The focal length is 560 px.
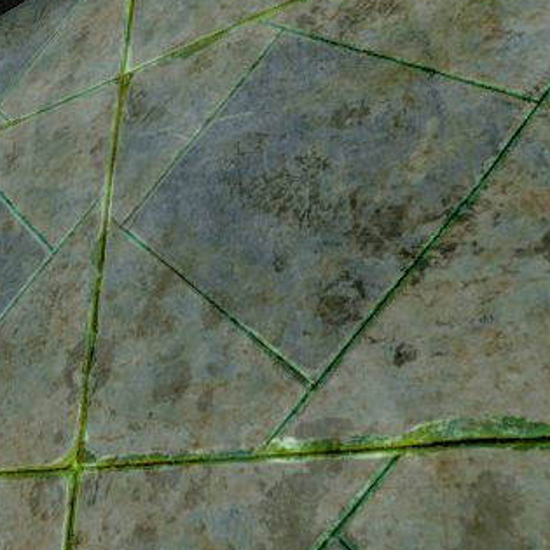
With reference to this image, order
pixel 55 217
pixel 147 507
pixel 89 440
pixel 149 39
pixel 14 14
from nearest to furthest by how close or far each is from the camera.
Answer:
1. pixel 147 507
2. pixel 89 440
3. pixel 55 217
4. pixel 149 39
5. pixel 14 14

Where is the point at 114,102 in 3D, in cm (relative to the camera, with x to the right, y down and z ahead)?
(-53, -57, 173)

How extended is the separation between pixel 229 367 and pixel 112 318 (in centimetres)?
37

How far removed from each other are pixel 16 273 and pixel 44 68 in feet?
2.85

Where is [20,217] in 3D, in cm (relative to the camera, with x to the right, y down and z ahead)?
(-84, -19, 172)

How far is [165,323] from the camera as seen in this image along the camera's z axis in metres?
1.36

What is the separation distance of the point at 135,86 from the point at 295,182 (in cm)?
73

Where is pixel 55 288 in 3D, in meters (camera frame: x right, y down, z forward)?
(-0.64, 0.04, 1.55)

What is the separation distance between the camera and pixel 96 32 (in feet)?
6.28

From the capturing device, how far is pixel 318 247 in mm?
1281

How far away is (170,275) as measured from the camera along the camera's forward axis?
141 centimetres

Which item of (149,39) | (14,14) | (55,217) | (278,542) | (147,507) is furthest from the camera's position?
(14,14)

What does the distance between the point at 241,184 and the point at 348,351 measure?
500mm

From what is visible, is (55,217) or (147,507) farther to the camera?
(55,217)

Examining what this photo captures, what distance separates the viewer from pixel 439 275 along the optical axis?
1.17 m

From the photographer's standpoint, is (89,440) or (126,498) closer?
(126,498)

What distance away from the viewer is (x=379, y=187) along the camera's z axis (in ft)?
4.18

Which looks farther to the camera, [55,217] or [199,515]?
[55,217]

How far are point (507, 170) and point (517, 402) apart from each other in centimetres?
44

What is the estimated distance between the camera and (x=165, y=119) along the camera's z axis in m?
1.61

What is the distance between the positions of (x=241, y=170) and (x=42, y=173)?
763 mm

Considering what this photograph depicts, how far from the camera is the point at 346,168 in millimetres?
1321

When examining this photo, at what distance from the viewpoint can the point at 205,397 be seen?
1.26 meters
